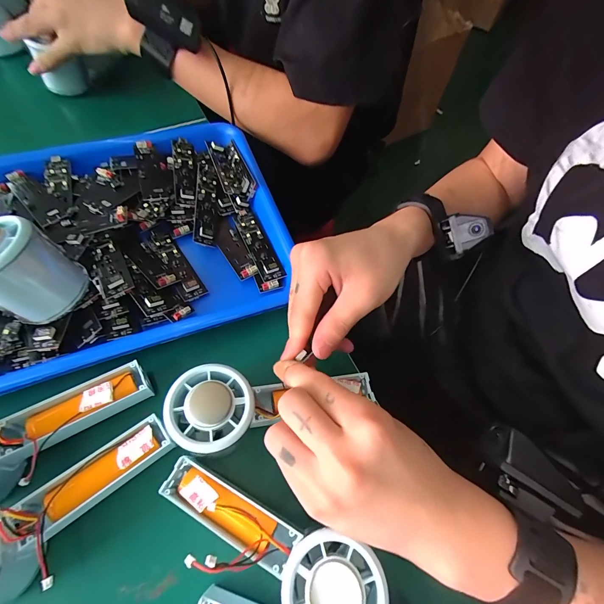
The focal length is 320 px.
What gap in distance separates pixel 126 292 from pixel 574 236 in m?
0.364

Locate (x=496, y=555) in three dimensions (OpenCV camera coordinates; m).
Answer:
(0.106, 0.138, 0.173)

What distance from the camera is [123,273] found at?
0.278 metres

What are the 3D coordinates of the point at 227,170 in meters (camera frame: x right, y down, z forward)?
(-0.086, -0.151, 0.365)

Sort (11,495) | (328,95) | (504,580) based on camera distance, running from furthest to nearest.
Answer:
1. (328,95)
2. (11,495)
3. (504,580)

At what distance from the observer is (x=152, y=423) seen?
0.231 m

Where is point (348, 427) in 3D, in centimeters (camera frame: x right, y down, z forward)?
(2.4, 6.6, 16.7)

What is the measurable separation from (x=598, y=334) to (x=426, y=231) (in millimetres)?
164

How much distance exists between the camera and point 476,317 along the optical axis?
337 millimetres

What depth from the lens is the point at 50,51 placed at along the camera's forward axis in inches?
14.86

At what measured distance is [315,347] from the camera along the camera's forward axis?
0.747 ft

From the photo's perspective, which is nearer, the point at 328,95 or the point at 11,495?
the point at 11,495

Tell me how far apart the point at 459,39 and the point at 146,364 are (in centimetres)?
165.4

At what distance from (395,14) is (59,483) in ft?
1.667

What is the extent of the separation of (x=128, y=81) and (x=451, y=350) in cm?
50.8

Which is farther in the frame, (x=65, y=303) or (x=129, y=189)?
(x=129, y=189)

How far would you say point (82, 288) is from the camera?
0.245m

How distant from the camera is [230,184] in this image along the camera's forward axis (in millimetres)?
346

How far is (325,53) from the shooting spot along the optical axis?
0.323 metres

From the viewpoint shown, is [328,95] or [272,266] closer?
[272,266]

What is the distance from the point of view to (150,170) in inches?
13.40

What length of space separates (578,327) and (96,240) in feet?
1.446

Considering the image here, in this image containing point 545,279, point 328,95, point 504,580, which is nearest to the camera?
point 504,580
